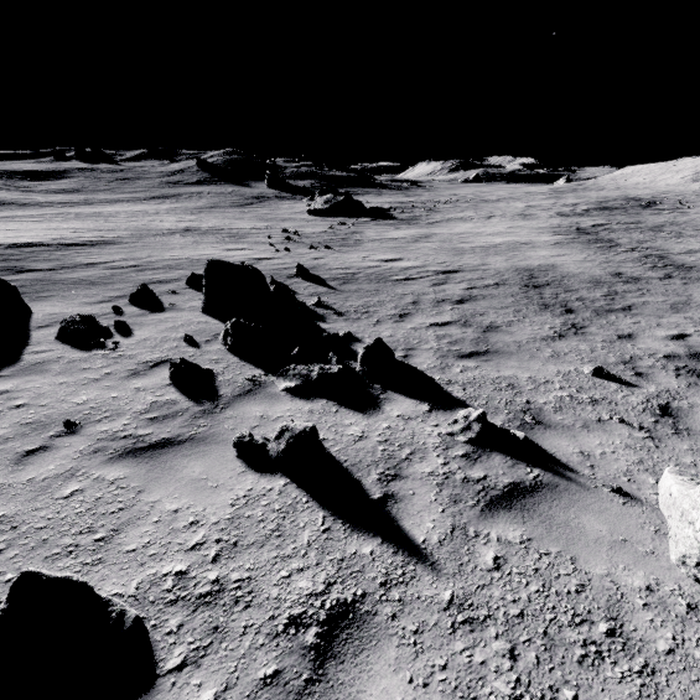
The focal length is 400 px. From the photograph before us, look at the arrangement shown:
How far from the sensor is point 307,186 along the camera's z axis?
73993mm

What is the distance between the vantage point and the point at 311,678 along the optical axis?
2421 millimetres

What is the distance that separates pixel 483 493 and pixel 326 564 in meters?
1.82

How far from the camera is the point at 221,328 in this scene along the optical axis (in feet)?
29.9

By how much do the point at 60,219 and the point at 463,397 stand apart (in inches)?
1427

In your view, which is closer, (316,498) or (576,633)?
(576,633)

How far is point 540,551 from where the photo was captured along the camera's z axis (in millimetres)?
3388

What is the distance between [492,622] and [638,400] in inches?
194

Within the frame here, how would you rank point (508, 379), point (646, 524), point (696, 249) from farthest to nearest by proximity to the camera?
1. point (696, 249)
2. point (508, 379)
3. point (646, 524)

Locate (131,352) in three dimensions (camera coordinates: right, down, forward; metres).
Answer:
(-4.21, 0.06, 7.65)

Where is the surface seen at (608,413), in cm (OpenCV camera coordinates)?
(376, 92, 574)

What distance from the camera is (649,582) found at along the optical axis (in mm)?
3128

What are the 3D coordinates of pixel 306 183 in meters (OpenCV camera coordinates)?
(-8.23, -31.50, 77.01)

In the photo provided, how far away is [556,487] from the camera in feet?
13.7

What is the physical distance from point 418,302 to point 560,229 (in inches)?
809

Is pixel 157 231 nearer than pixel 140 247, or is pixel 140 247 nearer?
pixel 140 247

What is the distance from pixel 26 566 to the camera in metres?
3.13

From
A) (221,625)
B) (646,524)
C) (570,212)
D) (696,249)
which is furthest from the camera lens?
(570,212)

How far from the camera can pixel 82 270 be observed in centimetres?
1497

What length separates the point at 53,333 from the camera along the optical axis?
8607mm

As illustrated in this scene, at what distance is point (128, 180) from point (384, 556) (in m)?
90.9

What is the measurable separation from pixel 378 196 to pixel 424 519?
66252 mm

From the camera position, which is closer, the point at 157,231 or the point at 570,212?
the point at 157,231
